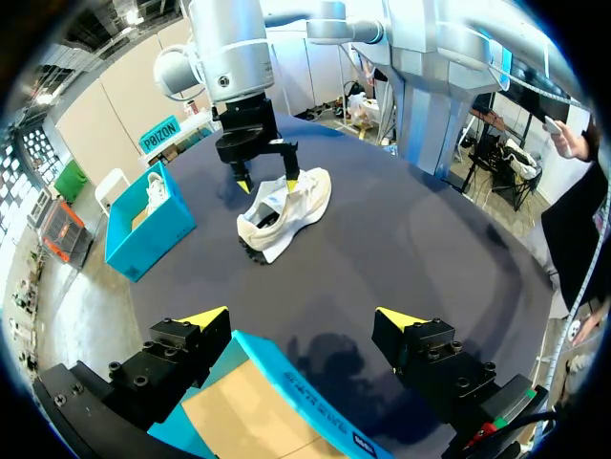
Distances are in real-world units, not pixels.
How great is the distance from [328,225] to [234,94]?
356mm

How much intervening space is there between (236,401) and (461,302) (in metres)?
0.51

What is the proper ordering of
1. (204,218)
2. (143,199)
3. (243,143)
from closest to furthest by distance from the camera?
(243,143) → (204,218) → (143,199)

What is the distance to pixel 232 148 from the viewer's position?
9.28 inches

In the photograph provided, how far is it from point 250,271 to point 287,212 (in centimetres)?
16.1

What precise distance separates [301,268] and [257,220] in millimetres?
145

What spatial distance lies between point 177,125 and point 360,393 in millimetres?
2068

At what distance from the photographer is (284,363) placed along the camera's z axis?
11.25 inches

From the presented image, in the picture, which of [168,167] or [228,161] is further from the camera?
[168,167]

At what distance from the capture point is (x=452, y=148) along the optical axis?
694 millimetres

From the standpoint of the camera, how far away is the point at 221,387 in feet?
0.98

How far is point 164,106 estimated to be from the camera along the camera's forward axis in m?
1.48

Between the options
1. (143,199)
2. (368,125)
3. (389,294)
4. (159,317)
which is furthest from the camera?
(368,125)

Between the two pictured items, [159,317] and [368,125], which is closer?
[159,317]

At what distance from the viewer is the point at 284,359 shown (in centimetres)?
31.1

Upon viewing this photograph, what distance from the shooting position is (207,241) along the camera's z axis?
1.709 feet

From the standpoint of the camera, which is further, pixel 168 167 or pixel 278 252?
pixel 168 167

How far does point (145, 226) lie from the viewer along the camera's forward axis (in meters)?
0.43

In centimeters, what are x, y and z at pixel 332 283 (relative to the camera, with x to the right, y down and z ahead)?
(6.0, 10.0, 40.2)

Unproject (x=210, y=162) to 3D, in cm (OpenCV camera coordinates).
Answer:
(-40.7, -31.7, 77.8)

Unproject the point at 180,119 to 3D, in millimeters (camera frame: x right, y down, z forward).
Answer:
(-1372, -1291, 1681)

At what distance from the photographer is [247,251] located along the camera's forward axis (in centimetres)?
47.2

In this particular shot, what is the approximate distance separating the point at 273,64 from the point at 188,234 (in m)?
2.29
